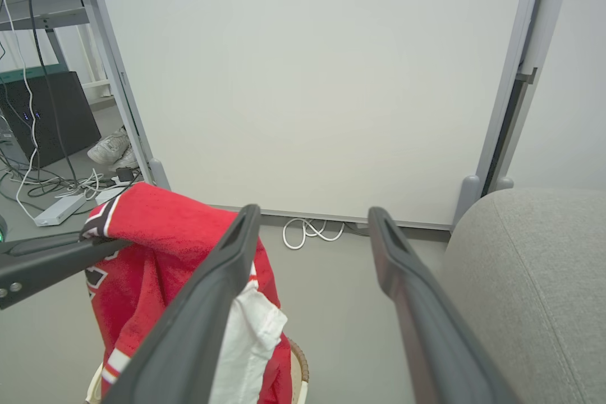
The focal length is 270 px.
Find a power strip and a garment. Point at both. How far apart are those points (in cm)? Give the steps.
Power strip: at (65, 206), depth ≈ 107.5 cm
Garment: at (175, 228), depth ≈ 16.1 cm
Gap across the image ≈ 93.1 cm
Depth gap = 107.5 - 16.1 = 91.4 cm
Distance = √(gap across the image² + depth gap²) = √(93.1² + 91.4²) = 130.5 cm
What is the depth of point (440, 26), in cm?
55.4
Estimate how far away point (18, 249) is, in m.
0.142
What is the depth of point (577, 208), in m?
0.358
